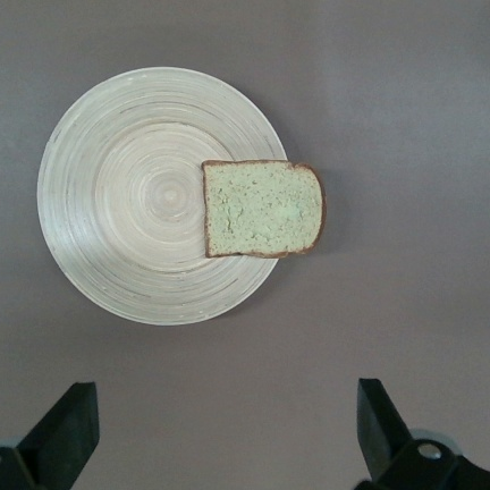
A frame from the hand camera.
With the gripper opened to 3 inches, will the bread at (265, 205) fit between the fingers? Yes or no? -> no
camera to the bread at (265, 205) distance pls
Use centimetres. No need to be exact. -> 50 centimetres
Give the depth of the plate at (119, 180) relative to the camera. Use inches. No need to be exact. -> 21 inches
